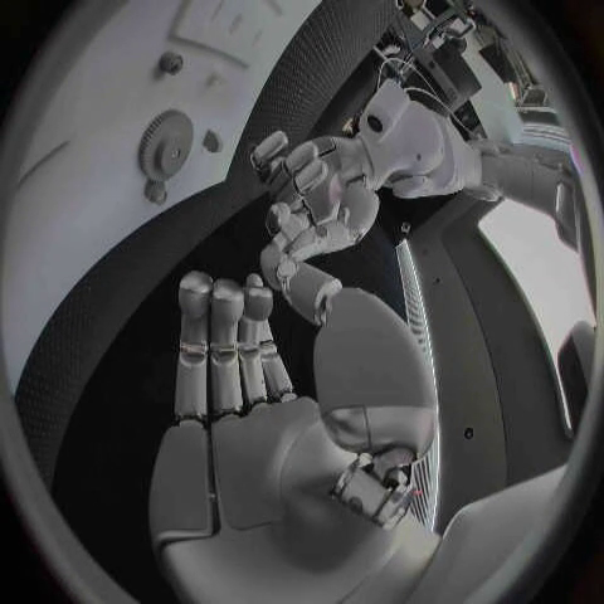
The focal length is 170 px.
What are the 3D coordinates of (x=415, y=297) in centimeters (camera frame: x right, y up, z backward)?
(155.5, 3.9, -189.8)

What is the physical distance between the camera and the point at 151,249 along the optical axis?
186mm

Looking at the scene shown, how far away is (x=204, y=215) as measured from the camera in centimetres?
28.7

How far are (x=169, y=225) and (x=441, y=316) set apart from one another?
2248 millimetres

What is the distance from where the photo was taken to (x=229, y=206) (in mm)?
374

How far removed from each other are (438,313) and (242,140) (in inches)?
86.17

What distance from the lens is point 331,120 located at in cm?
94.7

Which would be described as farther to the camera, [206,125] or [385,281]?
[385,281]

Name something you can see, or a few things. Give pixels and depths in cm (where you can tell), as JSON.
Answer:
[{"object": "board", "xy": [76, 252]}, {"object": "gear", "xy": [166, 141], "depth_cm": 9.6}]

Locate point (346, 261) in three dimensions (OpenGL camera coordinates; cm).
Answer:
(43.0, 27.9, -141.3)

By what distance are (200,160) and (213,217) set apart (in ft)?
0.524

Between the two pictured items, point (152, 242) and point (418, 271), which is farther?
point (418, 271)

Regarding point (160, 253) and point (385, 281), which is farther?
point (385, 281)

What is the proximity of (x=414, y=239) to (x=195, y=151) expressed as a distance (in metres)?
2.988

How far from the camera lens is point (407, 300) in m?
2.007

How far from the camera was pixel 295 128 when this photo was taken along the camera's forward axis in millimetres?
378

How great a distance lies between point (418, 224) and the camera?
2.237 metres

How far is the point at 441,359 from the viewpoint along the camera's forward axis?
1351 mm
